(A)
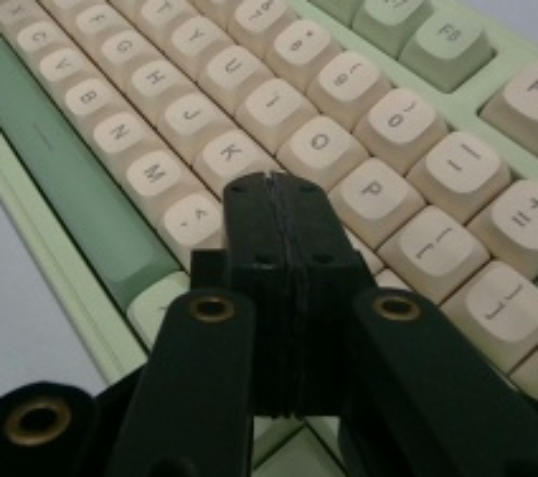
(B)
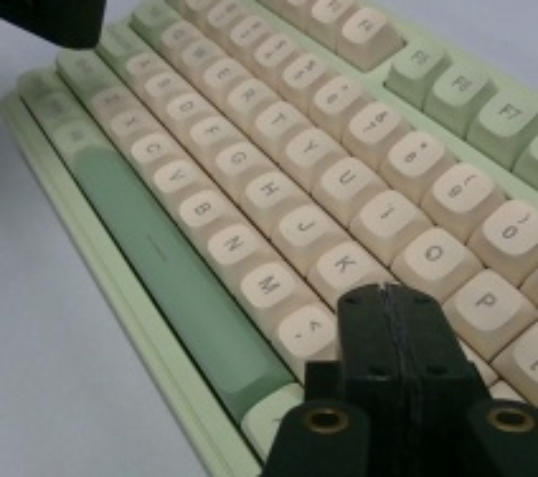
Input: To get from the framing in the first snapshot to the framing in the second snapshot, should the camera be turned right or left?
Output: left
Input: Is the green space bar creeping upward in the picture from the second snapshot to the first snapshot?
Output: yes
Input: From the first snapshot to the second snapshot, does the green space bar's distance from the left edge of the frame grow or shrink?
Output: grow
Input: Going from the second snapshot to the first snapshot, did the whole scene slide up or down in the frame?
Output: up
